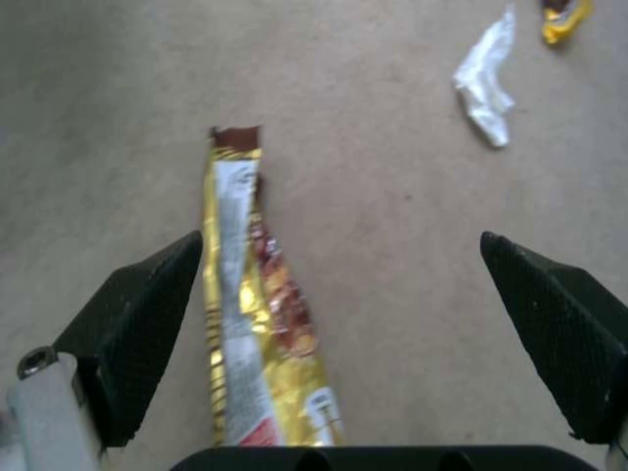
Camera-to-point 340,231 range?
19.4cm.

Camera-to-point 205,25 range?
21.6cm.

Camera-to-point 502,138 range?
25.0cm.

